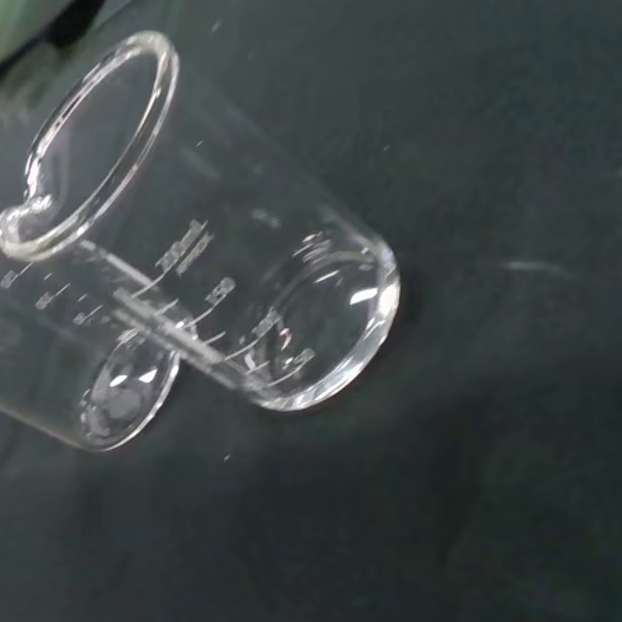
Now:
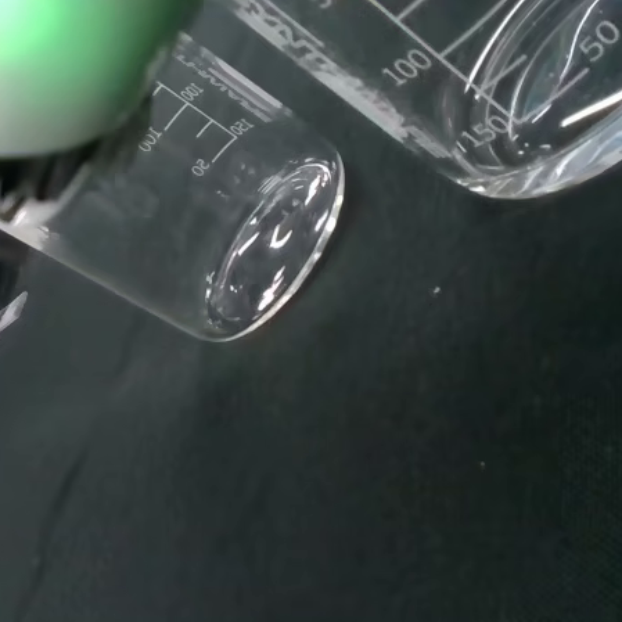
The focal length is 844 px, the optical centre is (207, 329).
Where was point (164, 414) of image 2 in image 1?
[49, 498]
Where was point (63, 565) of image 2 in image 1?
out of view
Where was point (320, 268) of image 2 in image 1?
[160, 415]
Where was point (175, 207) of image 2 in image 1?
[63, 349]
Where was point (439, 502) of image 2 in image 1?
[221, 592]
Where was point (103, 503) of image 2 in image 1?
[1, 560]
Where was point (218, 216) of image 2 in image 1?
[93, 354]
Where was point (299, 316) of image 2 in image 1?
[148, 446]
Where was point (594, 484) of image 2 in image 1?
[290, 592]
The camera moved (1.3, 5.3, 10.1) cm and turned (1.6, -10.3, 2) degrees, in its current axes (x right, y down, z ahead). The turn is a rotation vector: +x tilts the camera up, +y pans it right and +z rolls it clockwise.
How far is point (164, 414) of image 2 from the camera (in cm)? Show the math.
Match in image 1: (49, 498)
Lens distortion: small
Without the rotation = (49, 498) rotated by (-1.6, 10.3, -2) degrees = (208, 522)
Parallax in y = 522 − 414 = 108 px
Pixels from centre = 522 − 329 = 193 px
Depth = (focal length × move down − pixels from centre × move ahead) ÷ parallax = (844 × 5.3 − 193 × 10.1) ÷ 108 = (4473.2 − 1949.3) ÷ 108 = 2523.9 ÷ 108 = 23.4 cm
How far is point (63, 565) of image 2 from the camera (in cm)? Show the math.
Match in image 1: out of view, so can't triangulate
Depth by eye ≈ 24.5 cm
